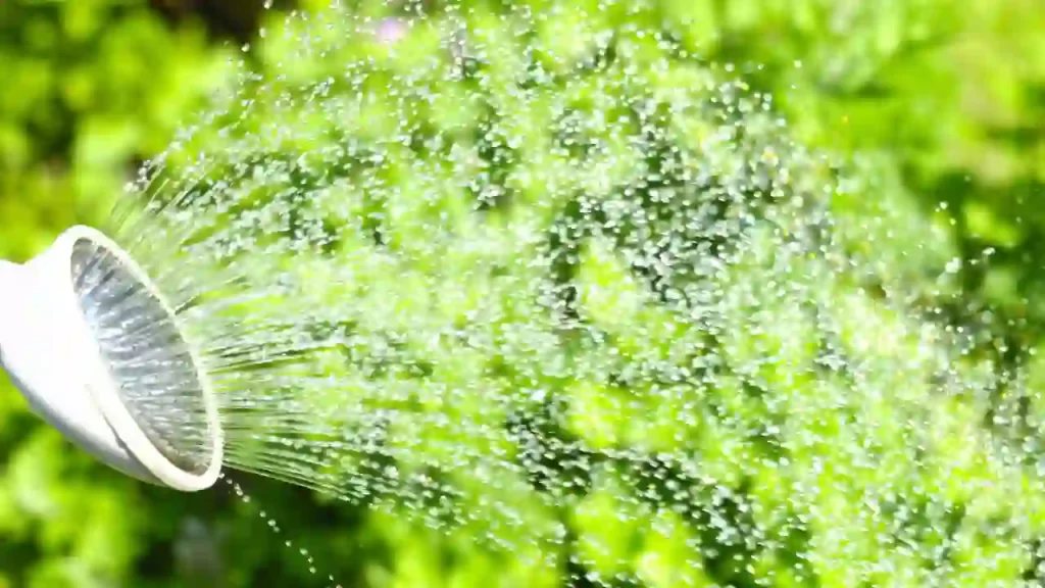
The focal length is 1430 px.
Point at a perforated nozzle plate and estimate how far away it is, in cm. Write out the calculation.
Location: (144, 355)
Opposite edges: (82, 239), (203, 471)
Size in the image = √((203 - 82)² + (471 - 239)²) = 262 px
True size ≈ 7.3 cm
Depth = focal length × true size / size in the image = 1430 × 7.3 / 262 = 39.8 cm
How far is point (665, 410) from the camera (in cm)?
48.5
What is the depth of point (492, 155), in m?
0.52
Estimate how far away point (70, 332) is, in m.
0.35
